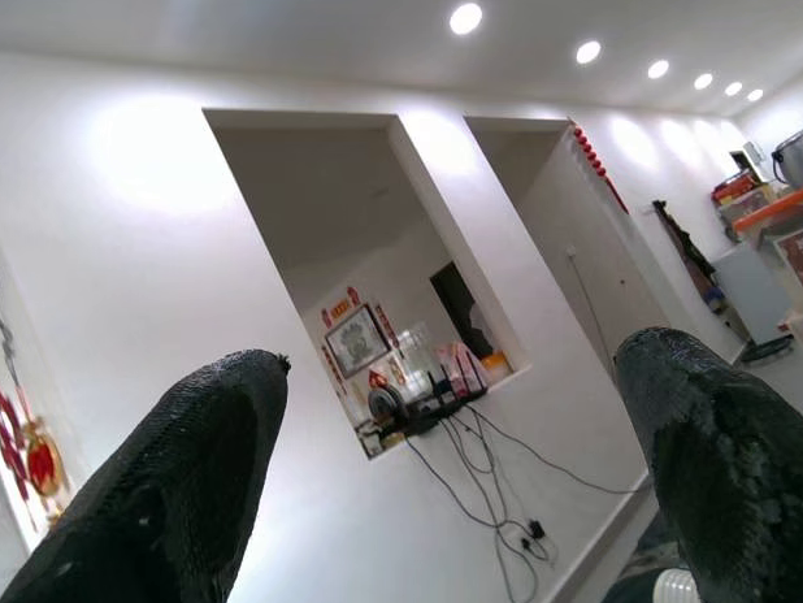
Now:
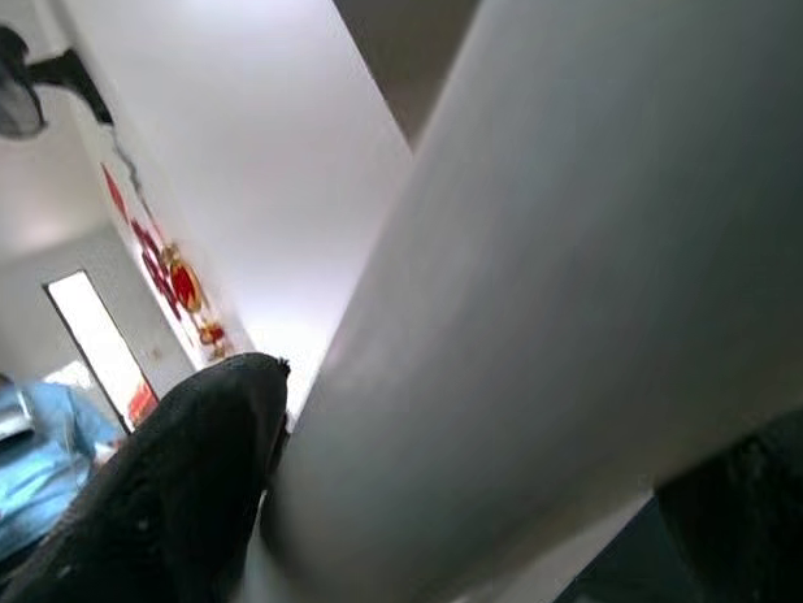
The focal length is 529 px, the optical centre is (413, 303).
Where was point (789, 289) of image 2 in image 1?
out of view
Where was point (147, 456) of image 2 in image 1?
on the gripper
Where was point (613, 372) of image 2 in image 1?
out of view
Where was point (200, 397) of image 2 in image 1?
on the gripper
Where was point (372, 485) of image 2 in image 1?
out of view
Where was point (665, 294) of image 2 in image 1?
out of view
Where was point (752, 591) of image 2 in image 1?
out of view
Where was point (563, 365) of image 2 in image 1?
out of view
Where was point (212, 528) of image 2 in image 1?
on the gripper
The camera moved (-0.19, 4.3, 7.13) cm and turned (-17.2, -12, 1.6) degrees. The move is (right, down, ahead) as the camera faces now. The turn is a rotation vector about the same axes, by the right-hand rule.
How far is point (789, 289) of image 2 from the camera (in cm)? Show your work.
Match in image 1: out of view, so can't triangulate
Depth: about 5.2 cm
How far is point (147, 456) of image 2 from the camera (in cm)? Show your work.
Match in image 1: it moves with the camera, so can't triangulate
Depth: about 6.2 cm
